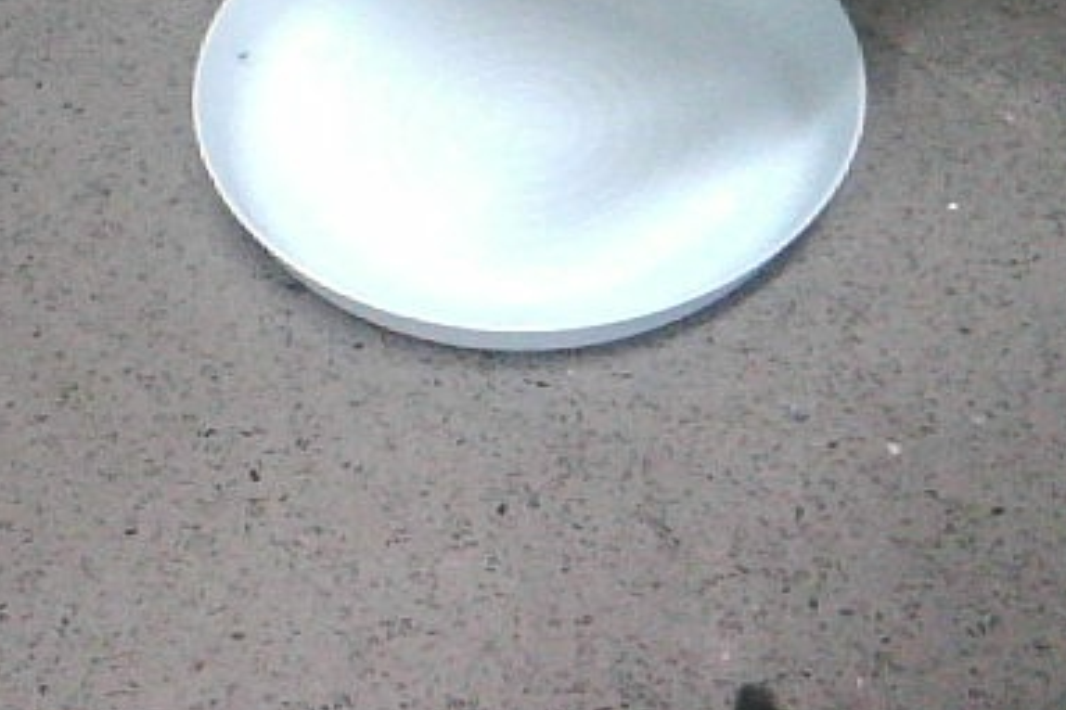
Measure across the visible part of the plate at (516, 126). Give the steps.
Real span ≈ 17.9 cm
Opposite edges: (196, 126), (861, 126)
Apparent span = 861 − 196 = 665 px
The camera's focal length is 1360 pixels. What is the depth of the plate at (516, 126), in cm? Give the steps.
Distance from the camera = focal length × real span ÷ apparent span = 1360 × 17.9 ÷ 665 = 36.6 cm
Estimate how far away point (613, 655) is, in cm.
30.6
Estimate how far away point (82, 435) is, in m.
0.345
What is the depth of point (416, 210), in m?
0.375
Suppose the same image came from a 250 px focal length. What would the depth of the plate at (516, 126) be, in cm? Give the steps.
Distance from the camera = focal length × real span ÷ apparent span = 250 × 17.9 ÷ 665 = 6.7 cm
